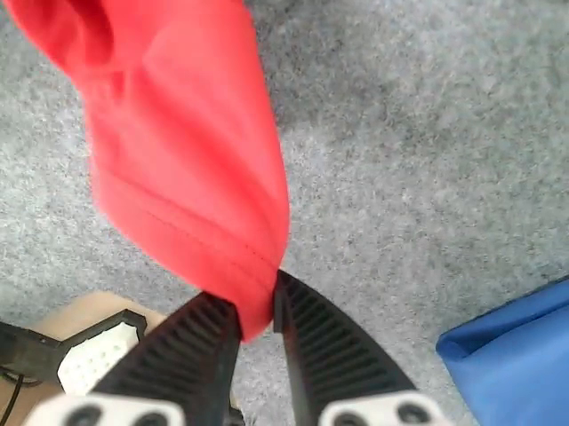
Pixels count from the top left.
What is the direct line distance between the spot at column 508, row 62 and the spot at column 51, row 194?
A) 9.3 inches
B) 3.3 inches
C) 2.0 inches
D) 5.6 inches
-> A
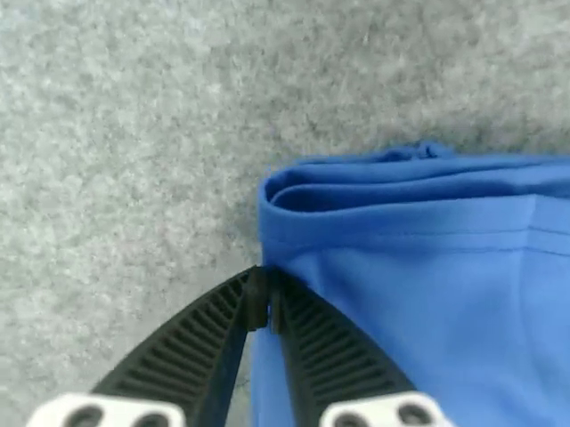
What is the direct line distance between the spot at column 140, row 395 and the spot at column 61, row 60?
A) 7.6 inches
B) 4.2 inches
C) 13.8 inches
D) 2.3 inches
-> B
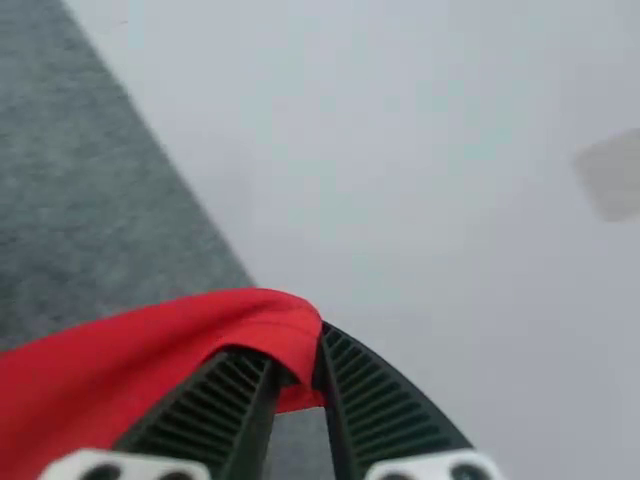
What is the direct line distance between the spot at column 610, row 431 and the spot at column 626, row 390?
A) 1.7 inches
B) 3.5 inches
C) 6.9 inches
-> A
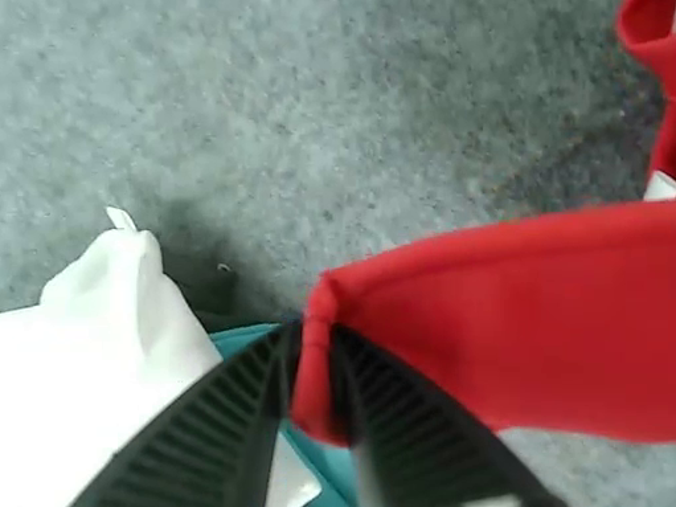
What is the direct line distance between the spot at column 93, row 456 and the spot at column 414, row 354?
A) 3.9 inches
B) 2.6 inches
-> A
